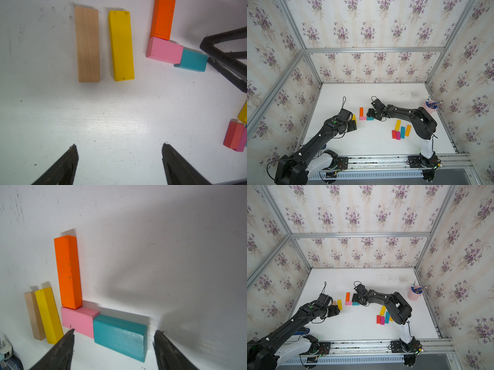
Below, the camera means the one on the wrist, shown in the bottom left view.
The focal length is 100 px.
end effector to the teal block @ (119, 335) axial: 7 mm
